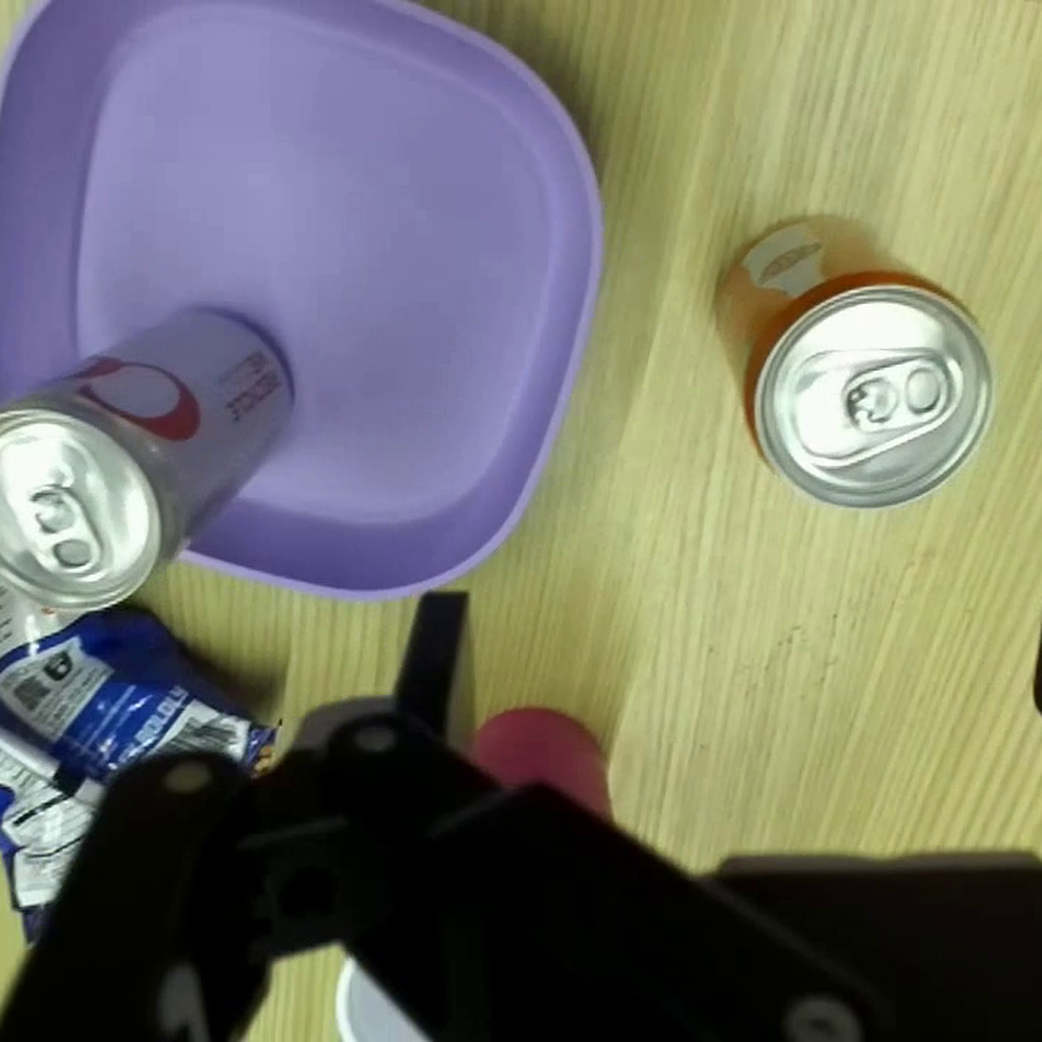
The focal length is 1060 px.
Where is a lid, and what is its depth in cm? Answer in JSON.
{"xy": [873, 388], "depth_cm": 24.1}
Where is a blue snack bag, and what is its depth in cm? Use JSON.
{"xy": [10, 699], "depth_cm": 35.0}
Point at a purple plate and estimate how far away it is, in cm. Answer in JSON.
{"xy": [300, 164], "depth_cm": 32.9}
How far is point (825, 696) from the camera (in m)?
0.394
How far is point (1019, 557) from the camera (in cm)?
36.7
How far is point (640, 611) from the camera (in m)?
0.384
